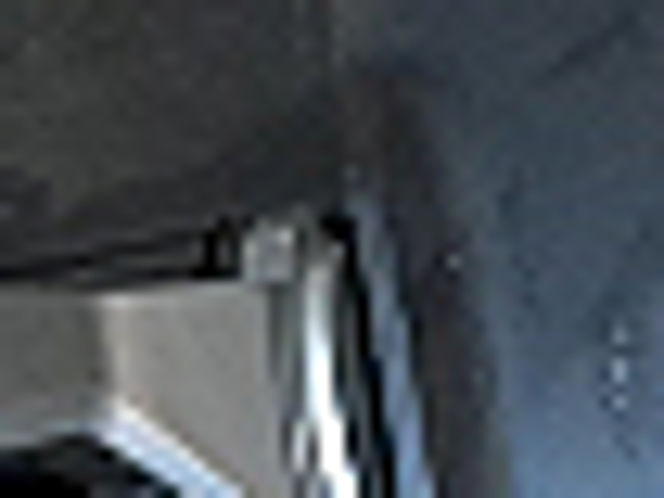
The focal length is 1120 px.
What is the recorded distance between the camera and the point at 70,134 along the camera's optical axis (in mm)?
479

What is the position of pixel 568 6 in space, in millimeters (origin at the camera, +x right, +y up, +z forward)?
(82, 85, 407)

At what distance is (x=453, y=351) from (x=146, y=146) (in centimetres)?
16.1

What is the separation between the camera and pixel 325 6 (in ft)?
1.513

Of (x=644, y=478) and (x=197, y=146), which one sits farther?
(x=197, y=146)

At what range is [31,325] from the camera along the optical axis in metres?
0.214

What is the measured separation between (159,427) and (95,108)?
256 mm

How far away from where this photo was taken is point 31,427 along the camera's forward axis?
0.702 ft

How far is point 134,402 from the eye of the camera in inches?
9.70

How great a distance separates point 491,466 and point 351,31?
0.168 m

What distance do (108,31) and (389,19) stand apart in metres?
0.136

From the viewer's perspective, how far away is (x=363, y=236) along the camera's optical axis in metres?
0.367

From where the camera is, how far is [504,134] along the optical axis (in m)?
0.405

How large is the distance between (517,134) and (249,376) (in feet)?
0.519

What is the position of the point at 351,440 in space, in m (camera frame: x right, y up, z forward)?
(0.005, -0.058, 0.334)

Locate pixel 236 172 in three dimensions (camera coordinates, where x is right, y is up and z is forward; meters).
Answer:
(-0.040, 0.031, 0.453)

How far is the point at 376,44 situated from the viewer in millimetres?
423

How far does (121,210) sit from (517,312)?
171mm

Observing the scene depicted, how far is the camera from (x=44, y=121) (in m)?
0.484
